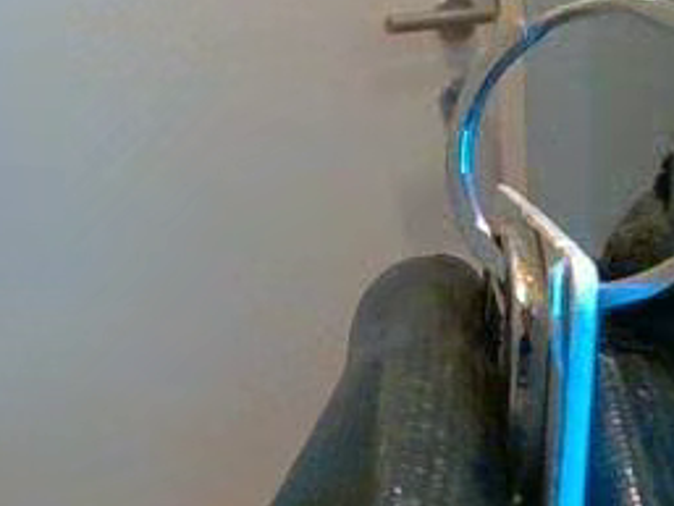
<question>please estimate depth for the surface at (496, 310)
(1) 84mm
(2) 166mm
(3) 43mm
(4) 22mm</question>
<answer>(1)</answer>
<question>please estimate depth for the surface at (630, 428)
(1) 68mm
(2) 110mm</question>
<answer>(1)</answer>
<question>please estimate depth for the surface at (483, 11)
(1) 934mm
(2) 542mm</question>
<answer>(1)</answer>
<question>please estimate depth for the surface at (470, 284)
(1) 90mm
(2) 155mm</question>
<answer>(1)</answer>
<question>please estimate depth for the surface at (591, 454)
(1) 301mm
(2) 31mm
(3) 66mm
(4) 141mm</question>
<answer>(3)</answer>
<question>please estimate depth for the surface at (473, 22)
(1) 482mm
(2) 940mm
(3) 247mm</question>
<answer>(2)</answer>
